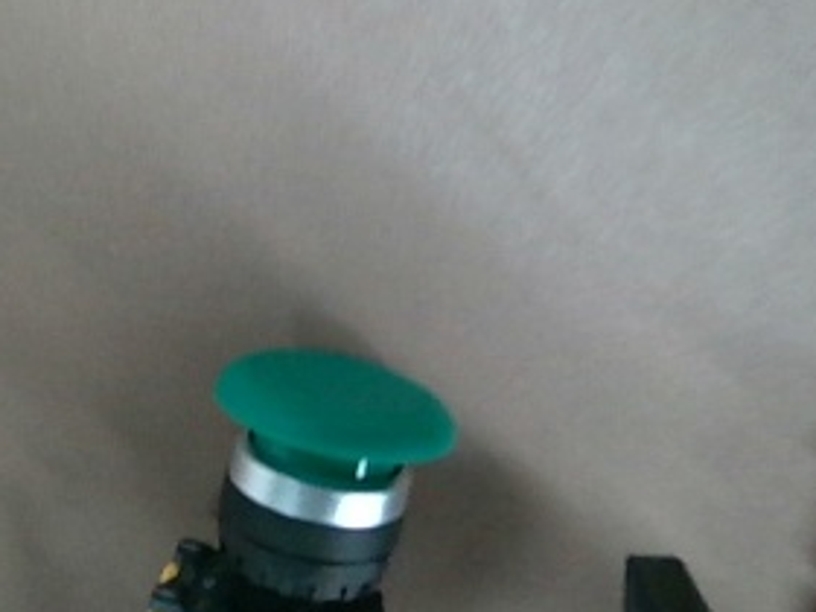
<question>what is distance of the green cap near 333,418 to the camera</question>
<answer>17.4 cm</answer>
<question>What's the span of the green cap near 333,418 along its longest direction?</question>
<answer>3.8 cm</answer>
